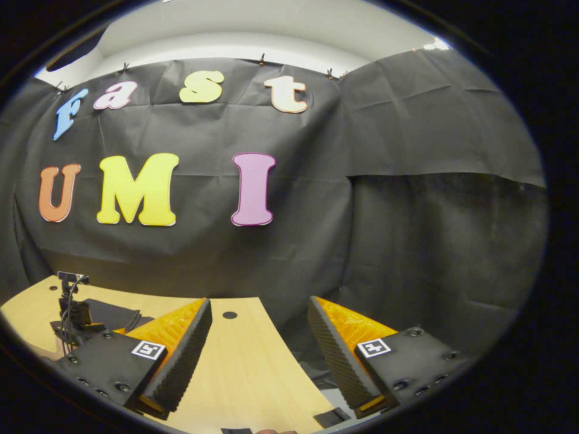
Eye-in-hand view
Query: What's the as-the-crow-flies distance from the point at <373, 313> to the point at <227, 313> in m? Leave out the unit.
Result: 0.654
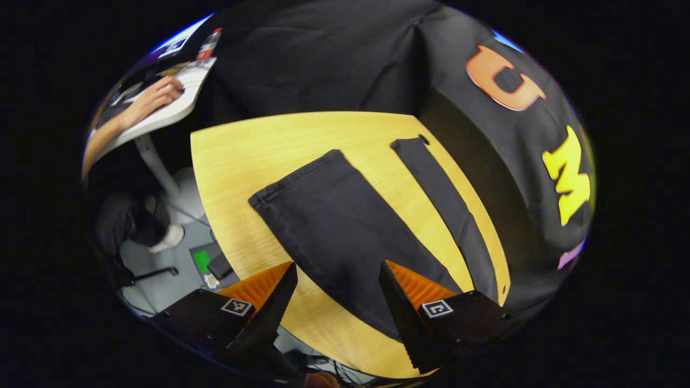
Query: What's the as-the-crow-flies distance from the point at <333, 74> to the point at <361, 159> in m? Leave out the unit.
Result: 0.520
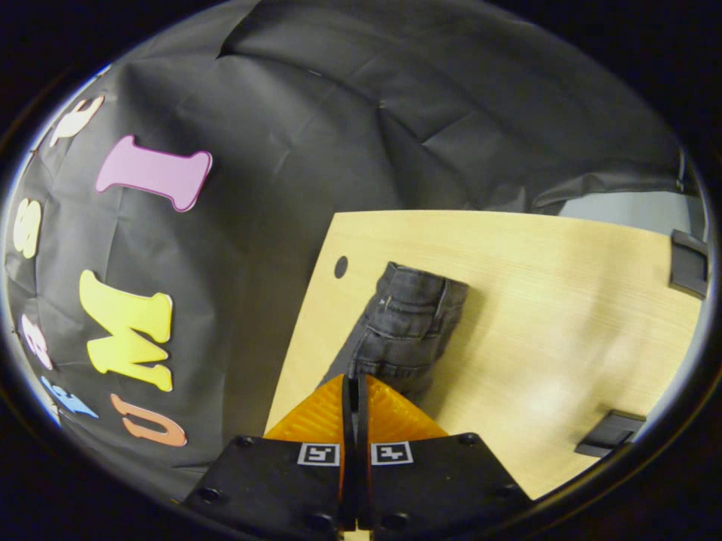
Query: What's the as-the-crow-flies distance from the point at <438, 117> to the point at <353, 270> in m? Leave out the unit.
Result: 0.607
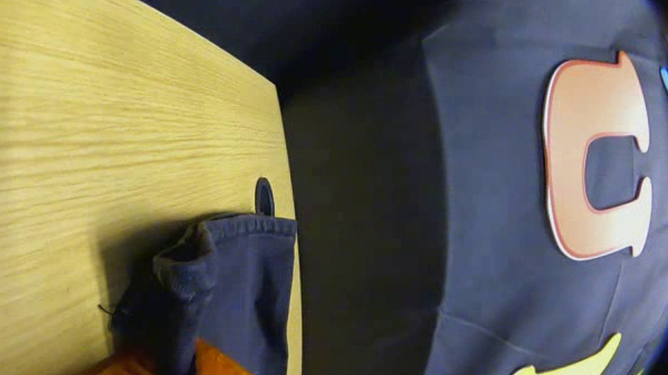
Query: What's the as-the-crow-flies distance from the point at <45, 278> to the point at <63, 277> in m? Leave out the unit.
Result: 0.008
